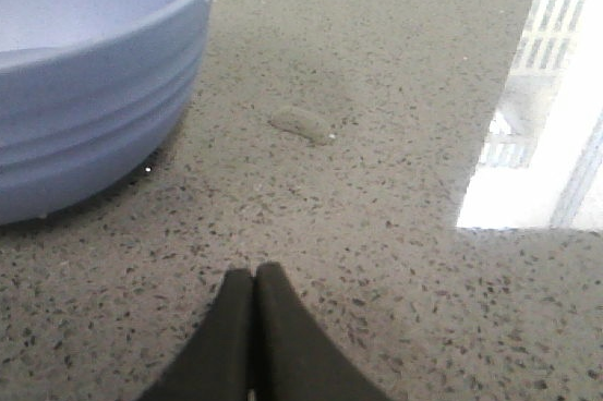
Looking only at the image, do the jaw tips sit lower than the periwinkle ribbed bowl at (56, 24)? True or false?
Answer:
True
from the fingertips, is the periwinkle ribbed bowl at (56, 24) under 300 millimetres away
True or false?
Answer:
True
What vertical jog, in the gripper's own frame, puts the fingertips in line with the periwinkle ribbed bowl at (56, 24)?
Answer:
Up: 43 millimetres
